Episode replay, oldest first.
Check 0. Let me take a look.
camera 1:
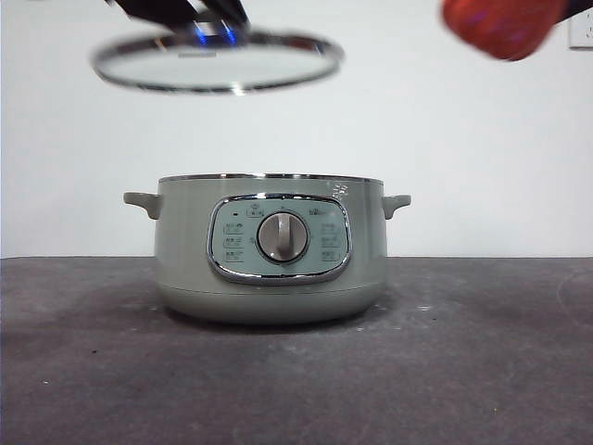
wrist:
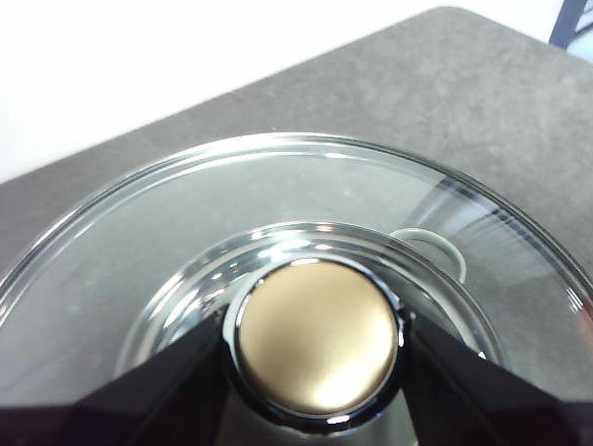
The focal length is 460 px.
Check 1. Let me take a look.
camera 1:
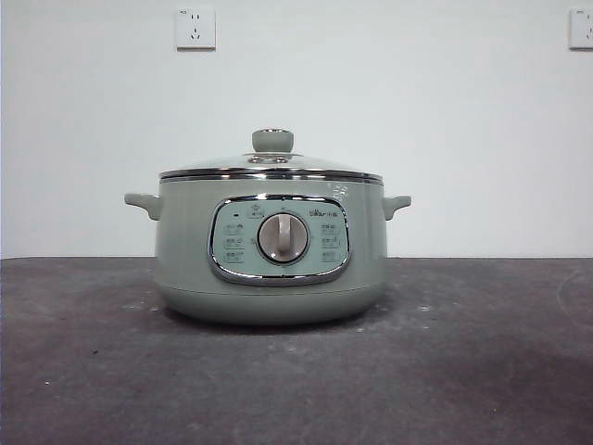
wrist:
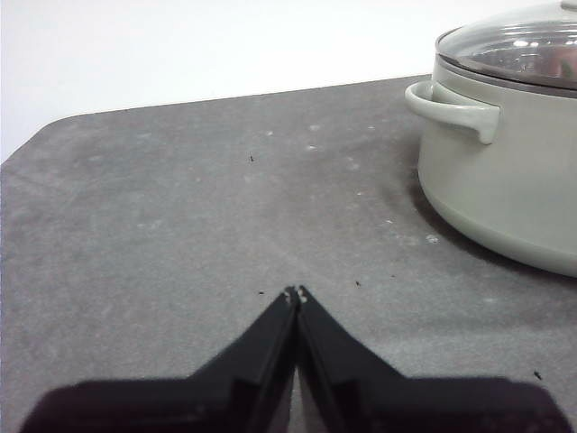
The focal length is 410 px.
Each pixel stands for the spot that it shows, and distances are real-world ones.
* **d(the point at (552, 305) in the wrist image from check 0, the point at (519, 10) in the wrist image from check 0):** 102.1 centimeters
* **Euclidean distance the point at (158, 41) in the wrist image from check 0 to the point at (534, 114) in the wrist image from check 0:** 56.1 centimeters
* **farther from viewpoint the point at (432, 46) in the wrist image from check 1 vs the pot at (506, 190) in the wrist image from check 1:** The point at (432, 46) in the wrist image from check 1
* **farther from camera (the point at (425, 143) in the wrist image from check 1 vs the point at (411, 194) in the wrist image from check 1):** The point at (411, 194) in the wrist image from check 1
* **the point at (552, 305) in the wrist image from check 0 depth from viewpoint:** 47.0 centimeters
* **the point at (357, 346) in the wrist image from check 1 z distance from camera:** 9.1 centimeters
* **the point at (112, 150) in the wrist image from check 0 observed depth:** 66.0 centimeters
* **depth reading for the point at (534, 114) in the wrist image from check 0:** 69.8 centimeters
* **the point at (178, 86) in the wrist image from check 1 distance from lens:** 74.8 centimeters
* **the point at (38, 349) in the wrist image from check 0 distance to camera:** 22.3 centimeters
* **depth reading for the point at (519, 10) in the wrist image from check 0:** 119.6 centimeters
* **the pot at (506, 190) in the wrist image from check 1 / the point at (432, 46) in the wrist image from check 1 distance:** 60.3 centimeters
